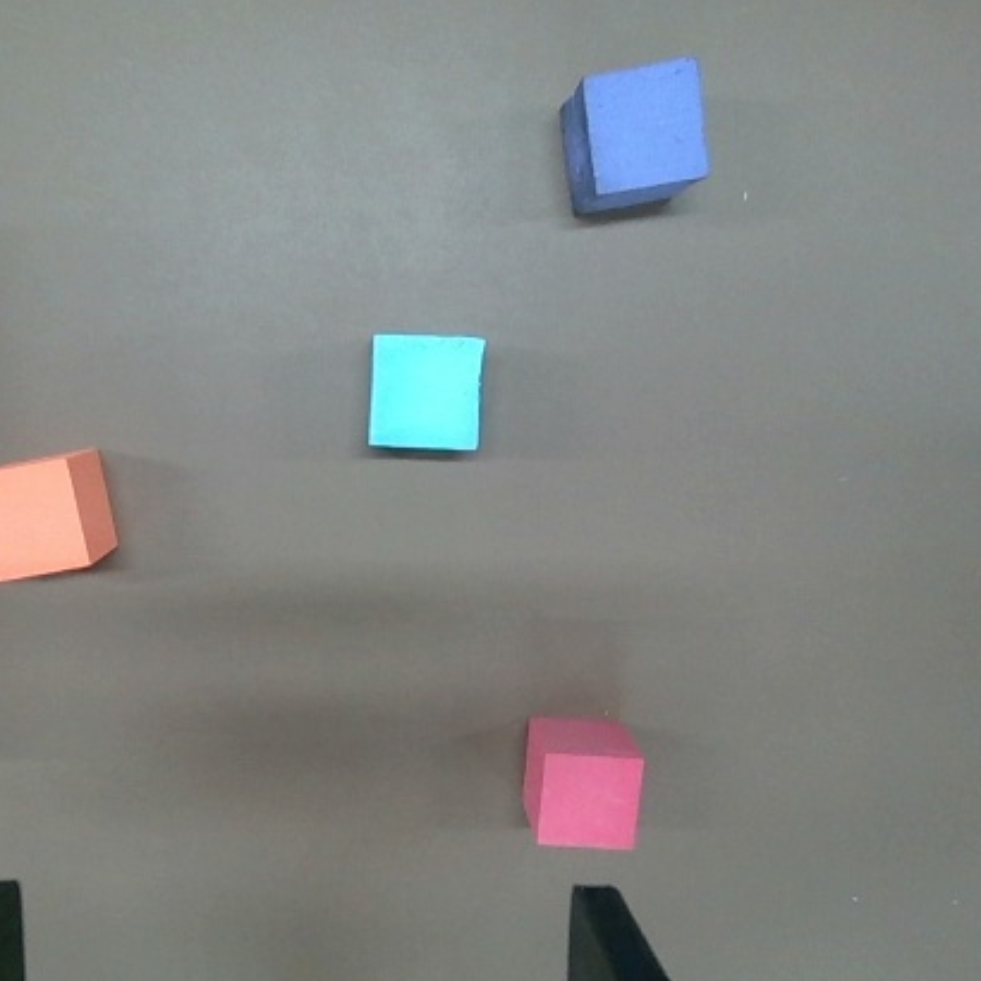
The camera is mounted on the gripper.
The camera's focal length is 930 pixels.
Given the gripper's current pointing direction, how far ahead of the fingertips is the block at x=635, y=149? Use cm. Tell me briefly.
32.9 cm forward.
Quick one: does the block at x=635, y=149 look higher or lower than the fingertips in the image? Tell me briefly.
The block at x=635, y=149 is higher in the image.
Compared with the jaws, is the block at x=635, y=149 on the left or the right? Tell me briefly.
Right!
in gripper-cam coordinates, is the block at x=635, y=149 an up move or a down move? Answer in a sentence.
Shift up, then it points at the block at x=635, y=149.
